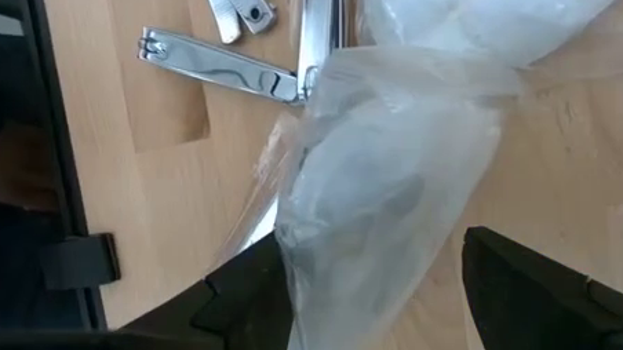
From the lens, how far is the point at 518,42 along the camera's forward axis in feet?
0.385

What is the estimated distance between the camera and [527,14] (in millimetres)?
112

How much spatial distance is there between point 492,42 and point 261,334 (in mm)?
96

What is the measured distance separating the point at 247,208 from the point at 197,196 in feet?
0.084

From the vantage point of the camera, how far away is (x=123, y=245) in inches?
8.82

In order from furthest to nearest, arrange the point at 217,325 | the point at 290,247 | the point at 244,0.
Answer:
the point at 244,0, the point at 290,247, the point at 217,325

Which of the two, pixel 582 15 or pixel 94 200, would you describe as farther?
pixel 94 200

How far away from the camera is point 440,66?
4.72 inches

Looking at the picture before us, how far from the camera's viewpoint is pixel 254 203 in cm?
18.7

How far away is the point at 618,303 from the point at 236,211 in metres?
0.150

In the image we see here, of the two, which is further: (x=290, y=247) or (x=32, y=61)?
(x=32, y=61)

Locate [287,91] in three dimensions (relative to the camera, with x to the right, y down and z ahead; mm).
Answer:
(-9, -31, 165)

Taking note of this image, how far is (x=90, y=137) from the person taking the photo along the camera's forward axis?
0.735ft

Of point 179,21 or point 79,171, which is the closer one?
point 179,21

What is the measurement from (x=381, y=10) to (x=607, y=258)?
10.4cm

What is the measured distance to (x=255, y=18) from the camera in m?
0.169

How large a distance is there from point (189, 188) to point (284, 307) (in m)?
0.122

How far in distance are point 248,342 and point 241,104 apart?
127 millimetres

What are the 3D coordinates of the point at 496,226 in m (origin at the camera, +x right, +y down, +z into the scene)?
(0.063, 0.018, 0.150)

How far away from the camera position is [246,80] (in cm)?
17.2

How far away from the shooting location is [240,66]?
17.2cm

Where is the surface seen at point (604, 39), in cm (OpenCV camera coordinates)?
(8.7, -4.0, 12.8)

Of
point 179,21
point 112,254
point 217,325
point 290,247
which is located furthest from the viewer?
point 112,254
